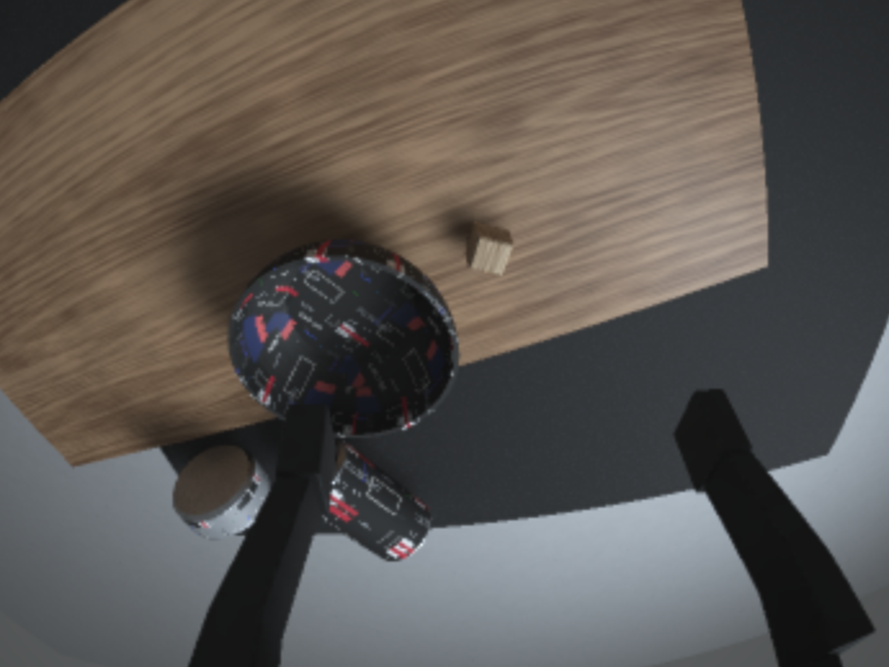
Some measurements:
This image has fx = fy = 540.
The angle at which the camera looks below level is 53 degrees.
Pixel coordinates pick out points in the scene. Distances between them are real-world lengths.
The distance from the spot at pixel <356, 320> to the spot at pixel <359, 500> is 14.9cm.
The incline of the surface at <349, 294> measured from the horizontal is 0 degrees.
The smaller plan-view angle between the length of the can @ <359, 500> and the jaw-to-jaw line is 53 degrees.
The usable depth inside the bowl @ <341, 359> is 5.3cm.
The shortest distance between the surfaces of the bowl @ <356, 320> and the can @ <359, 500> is 5.0cm.
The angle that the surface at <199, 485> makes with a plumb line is 0 degrees.
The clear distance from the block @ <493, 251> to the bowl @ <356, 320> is 2.3cm.
